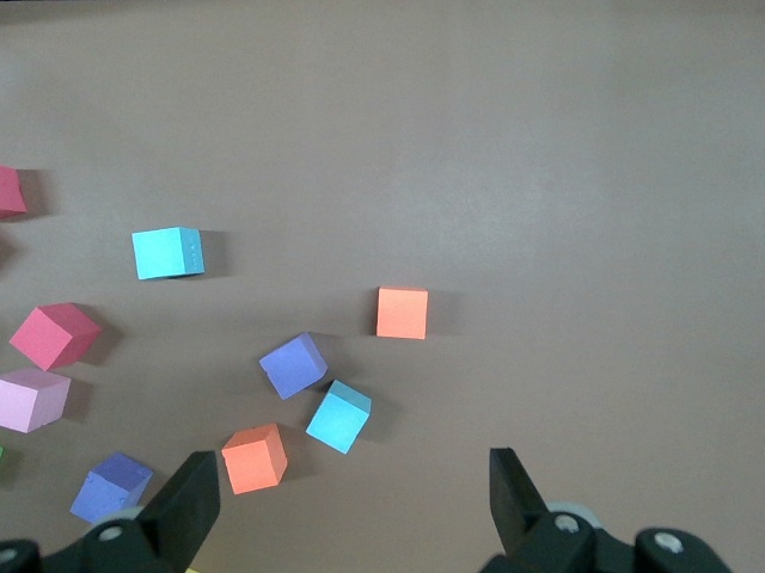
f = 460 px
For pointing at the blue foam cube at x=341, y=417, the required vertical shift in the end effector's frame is down.
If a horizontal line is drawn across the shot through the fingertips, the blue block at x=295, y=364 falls above it.
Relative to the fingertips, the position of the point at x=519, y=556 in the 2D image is lower.
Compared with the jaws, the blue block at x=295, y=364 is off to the left.
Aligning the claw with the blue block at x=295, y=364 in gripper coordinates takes 10 centimetres left and 8 centimetres down.
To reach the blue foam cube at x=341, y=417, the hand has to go left.
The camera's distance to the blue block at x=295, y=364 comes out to 58 centimetres.
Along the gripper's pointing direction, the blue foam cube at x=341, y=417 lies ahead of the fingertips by 40 centimetres.
